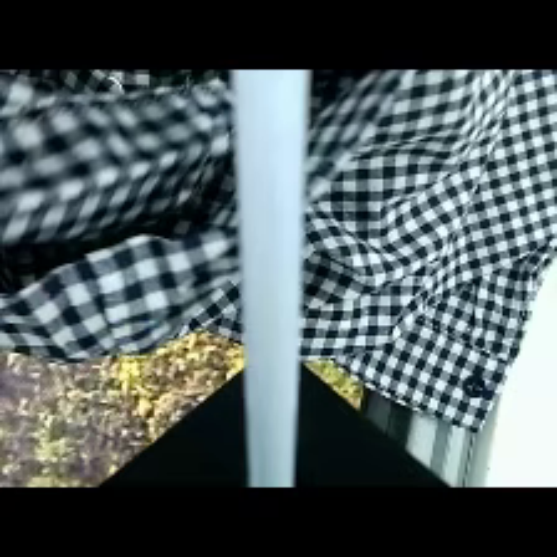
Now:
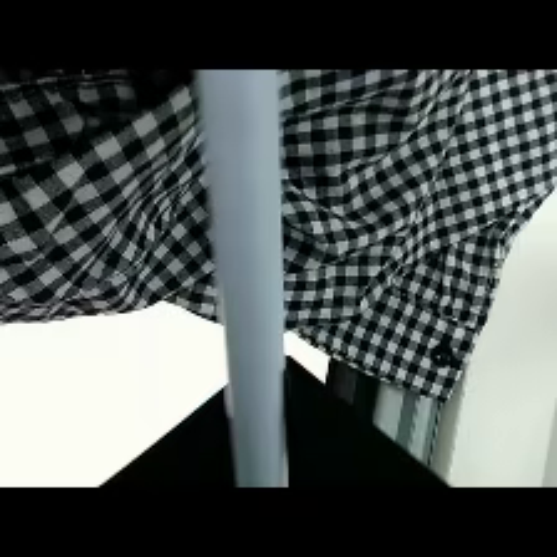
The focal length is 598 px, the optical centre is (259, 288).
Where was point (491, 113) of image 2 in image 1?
[522, 150]
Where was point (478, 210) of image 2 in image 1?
[511, 242]
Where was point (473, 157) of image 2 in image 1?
[505, 192]
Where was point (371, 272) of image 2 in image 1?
[403, 301]
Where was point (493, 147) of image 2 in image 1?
[526, 182]
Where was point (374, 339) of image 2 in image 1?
[406, 369]
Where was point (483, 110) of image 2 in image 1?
[514, 147]
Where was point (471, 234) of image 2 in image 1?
[503, 267]
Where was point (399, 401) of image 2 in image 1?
[432, 432]
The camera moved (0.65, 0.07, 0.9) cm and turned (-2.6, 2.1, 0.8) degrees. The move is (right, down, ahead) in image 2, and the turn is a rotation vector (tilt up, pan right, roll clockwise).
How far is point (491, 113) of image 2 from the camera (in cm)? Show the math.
Same point in image 1: (522, 150)
Lens distortion: small
Without the rotation = (522, 150) rotated by (2.6, -2.1, -0.8) degrees = (497, 120)
Parallax in y = 120 - 113 = 7 px, too small to triangulate
Depth by eye ≈ 28.0 cm
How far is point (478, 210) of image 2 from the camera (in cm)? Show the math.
Same point in image 1: (511, 242)
Lens distortion: small
Without the rotation = (511, 242) rotated by (2.6, -2.1, -0.8) degrees = (486, 212)
Parallax in x = 486 - 478 = 8 px, too small to triangulate
Depth by eye ≈ 29.0 cm
